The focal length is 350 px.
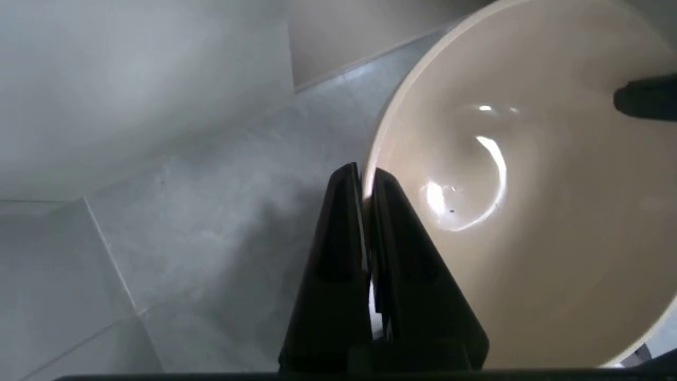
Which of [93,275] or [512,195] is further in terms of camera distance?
[93,275]

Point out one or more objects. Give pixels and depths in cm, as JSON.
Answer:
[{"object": "bowl", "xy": [529, 191], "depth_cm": 16.6}]

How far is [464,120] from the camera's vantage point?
156mm

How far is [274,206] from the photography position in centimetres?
66.9

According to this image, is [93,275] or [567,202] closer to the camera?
[567,202]

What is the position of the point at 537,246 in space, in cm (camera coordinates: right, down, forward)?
(9.7, 2.4, 16.4)

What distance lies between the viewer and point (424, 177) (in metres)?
0.159

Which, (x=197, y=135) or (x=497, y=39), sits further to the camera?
(x=197, y=135)

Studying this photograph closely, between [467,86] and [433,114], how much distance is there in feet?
0.059

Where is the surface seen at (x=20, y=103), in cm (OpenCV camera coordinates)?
(-23.2, -6.8, 25.2)

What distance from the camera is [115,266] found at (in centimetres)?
63.5

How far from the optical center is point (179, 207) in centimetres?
64.8

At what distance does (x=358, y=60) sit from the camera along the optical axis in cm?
55.3

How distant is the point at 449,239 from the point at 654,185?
0.280 feet

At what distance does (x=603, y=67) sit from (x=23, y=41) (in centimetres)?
29.8

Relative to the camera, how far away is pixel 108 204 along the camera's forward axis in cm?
63.2

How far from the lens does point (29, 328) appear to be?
0.434 m

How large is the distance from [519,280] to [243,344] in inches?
24.59
